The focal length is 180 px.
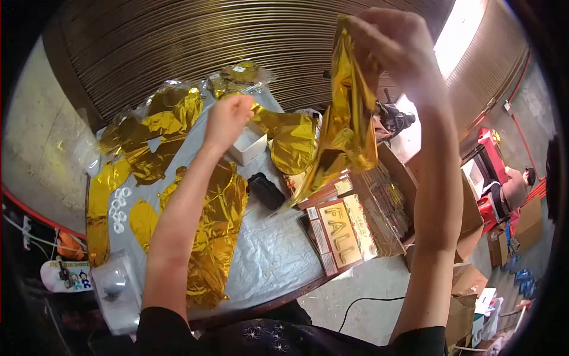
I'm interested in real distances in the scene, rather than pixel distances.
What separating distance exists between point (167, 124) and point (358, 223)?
0.716 meters

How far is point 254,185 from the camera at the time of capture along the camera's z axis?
19.53 inches

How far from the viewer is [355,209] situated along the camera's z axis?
1.587 ft

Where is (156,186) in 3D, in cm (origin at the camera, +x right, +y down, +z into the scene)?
(-38.2, 2.8, 47.1)

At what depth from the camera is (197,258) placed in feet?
1.316

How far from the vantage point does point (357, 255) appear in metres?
0.424

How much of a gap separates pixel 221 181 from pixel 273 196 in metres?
0.152

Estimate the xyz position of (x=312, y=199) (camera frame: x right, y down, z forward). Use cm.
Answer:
(8.4, 5.9, 47.7)

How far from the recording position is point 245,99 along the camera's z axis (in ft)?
1.105

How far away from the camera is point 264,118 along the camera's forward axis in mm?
619

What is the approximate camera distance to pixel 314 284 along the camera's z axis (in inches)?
15.27

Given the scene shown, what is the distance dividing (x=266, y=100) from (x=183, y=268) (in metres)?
0.615

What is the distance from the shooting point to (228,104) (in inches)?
11.95

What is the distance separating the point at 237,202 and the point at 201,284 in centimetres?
24.1

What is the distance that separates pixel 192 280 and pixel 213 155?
1.062ft

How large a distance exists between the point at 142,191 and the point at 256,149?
0.389 metres

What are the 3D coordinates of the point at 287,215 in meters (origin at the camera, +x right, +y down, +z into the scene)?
(0.017, 0.100, 0.480)

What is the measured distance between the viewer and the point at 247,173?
52.9 cm
